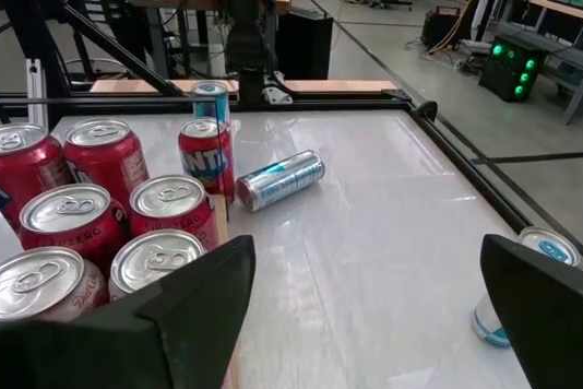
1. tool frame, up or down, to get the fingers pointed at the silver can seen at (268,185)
You'd move down.
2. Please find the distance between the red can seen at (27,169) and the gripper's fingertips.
34.2 centimetres away.
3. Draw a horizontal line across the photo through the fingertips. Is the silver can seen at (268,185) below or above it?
In the photo, the silver can seen at (268,185) is above the fingertips.
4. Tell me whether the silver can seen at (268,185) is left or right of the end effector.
Left, no doubt.
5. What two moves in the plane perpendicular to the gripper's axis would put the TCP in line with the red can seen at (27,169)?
Move 27.7 centimetres left and 3.1 centimetres down.
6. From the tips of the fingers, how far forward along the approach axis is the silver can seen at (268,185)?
37.4 centimetres ahead.
